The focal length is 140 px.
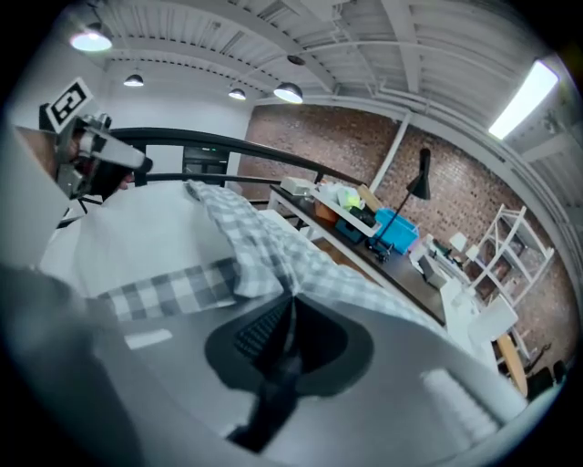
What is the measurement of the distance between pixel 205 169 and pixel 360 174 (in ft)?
20.125

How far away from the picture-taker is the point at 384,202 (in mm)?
2244

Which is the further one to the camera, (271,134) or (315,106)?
(271,134)

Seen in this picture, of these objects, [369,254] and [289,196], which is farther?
[289,196]

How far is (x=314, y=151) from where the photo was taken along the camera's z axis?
3142mm

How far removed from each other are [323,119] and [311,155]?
3.122 feet

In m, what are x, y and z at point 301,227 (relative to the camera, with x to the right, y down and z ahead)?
(0.093, -0.001, 1.679)

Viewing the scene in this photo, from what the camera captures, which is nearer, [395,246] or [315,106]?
[395,246]

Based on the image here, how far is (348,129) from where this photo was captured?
2.468 metres

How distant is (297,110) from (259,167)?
237.9cm

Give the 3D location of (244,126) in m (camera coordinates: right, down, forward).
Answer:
(-2.105, -4.356, 4.944)

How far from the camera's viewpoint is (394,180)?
6.762ft

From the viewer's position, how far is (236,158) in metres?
5.792

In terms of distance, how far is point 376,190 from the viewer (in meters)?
2.316

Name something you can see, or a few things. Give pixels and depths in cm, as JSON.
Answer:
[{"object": "cluttered desk", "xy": [364, 218], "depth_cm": 58.8}]

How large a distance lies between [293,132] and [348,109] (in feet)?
5.453

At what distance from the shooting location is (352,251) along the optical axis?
58.5 centimetres

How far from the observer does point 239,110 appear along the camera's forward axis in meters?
4.328
